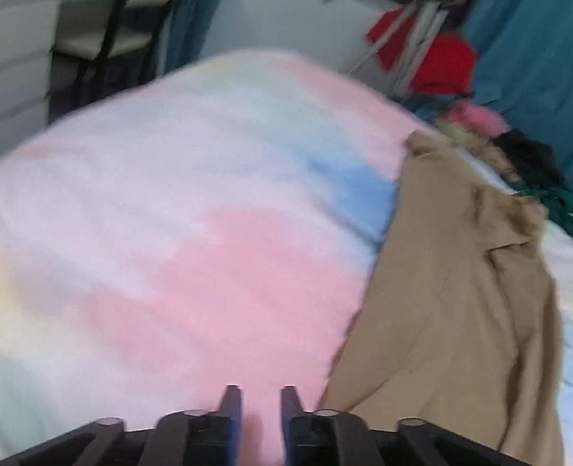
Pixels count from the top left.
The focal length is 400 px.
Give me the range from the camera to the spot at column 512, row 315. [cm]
37.6
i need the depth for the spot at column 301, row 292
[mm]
288
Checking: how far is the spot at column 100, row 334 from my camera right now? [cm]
19.2
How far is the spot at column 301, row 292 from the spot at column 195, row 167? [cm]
15.1
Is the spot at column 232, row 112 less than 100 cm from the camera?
yes
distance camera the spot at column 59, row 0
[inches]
34.7
